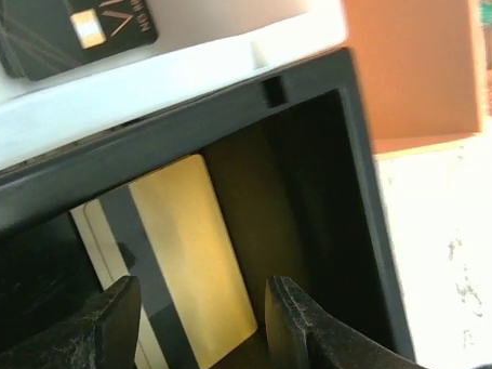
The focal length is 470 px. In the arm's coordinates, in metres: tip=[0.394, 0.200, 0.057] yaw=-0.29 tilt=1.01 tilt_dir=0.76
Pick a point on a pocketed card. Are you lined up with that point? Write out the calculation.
Pocketed card: at (153, 224)
Where the gripper would land if it went straight down: (142, 270)
Error right in the image ≈ 0.004 m
Error up in the image ≈ 0.018 m
Image right, in the arm's axes = (cos(yaw), sin(yaw)) = (cos(-0.29), sin(-0.29)) = (0.958, -0.286)
Image up, in the arm's axes = (-sin(yaw), cos(yaw)) = (0.286, 0.958)
Move = error right × image right + error up × image up = 0.004 × (0.958, -0.286) + 0.018 × (0.286, 0.958) = (0.009, 0.016) m
Target = tip + move = (0.394, 0.200) + (0.009, 0.016) = (0.403, 0.216) m
Length of the move = √(0.009² + 0.016²) = 0.018 m
Lined up (within 0.02 m)? 0.018 < 0.02, so yes
